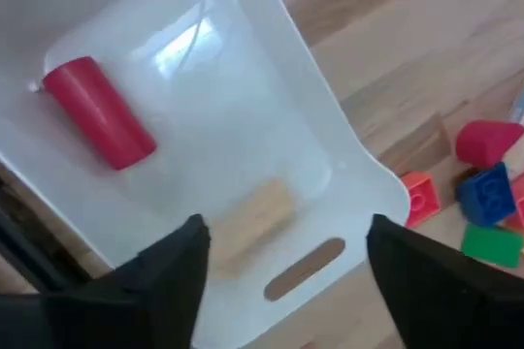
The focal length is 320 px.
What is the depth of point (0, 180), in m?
0.191
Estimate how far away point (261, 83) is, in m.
0.211
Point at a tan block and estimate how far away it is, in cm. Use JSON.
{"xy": [253, 219], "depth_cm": 23.6}
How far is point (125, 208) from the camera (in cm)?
18.3
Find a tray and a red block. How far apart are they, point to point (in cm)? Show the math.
Tray: at (265, 87), depth ≈ 21.2 cm
Red block: at (100, 112), depth ≈ 16.9 cm
Difference in the image plane ≈ 9.4 cm
Depth difference = 21.2 - 16.9 = 4.3 cm
Straight-line distance = sqrt(difference in the image plane^2 + depth difference^2) = sqrt(9.4^2 + 4.3^2) = 10.3 cm
